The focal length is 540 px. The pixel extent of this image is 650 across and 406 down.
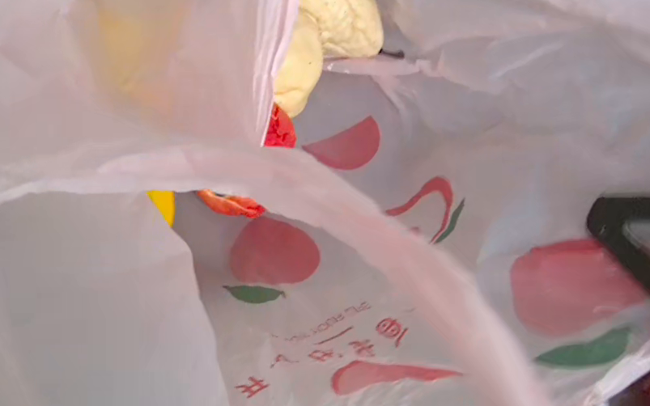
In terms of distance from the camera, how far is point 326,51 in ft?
0.999

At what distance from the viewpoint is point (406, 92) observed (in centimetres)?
31.8

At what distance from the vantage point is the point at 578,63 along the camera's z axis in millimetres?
259

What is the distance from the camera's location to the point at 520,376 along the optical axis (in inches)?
2.95

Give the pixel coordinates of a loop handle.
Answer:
(490,364)

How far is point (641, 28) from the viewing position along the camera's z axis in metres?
0.237

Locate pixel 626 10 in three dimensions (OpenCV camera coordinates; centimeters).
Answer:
(10.8, -6.6, 23.4)

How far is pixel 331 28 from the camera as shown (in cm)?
29.3

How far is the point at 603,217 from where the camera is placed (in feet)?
0.789

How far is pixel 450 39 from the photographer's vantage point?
289mm
